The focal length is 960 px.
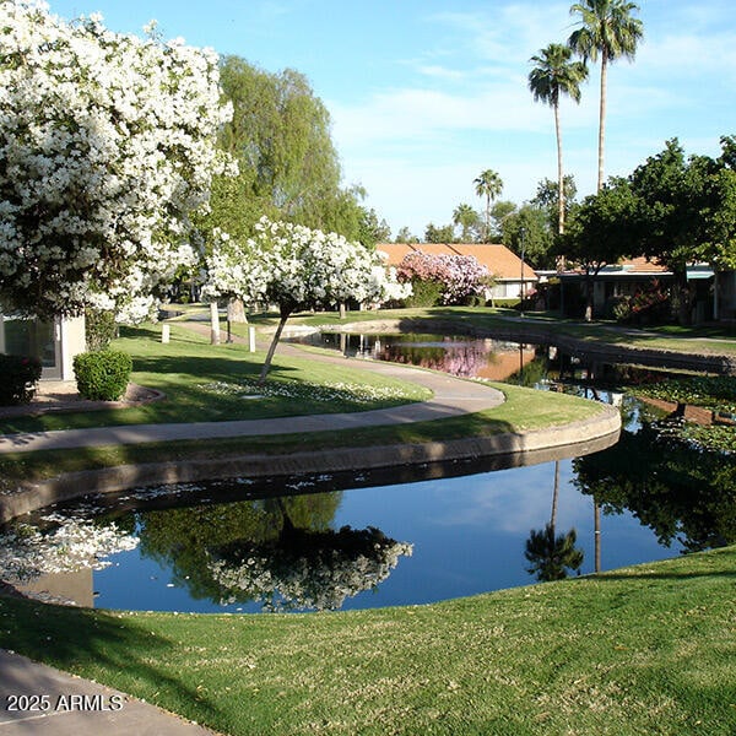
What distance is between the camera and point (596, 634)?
735 cm

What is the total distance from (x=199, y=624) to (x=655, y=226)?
151 ft

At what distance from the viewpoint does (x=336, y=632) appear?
8.21m

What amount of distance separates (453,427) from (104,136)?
11.8m

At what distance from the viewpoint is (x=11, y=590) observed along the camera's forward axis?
10.7 m

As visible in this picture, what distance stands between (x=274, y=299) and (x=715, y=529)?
12252 millimetres

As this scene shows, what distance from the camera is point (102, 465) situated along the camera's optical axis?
1627cm

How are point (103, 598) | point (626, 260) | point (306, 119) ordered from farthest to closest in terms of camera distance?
point (626, 260)
point (306, 119)
point (103, 598)

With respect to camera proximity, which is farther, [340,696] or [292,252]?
[292,252]

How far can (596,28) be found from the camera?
227 ft

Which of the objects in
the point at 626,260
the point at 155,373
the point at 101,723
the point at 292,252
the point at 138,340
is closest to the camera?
the point at 101,723

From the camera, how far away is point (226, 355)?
34594 mm

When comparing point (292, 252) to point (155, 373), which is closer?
point (292, 252)

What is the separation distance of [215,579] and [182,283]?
7.43 m

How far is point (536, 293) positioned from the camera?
257 ft

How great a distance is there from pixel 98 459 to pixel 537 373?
23782 millimetres

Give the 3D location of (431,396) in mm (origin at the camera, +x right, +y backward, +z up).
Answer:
(1663, -25391, -759)

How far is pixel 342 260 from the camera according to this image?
22.6 m

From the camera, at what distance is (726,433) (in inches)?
903

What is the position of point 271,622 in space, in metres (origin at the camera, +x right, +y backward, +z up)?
(-0.89, -8.88, -2.34)

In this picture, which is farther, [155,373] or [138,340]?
[138,340]

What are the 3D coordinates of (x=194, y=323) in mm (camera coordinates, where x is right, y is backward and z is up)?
(-9881, -54906, 2549)

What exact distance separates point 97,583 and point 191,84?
6.34m
